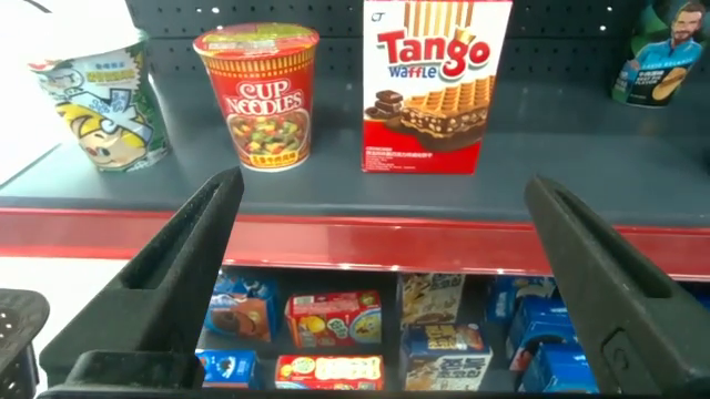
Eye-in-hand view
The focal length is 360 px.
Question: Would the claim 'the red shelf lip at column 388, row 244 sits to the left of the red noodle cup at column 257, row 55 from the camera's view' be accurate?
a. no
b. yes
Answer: a

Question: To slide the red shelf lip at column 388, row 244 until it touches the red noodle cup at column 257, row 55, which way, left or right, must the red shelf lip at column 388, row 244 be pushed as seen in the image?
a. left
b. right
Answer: a

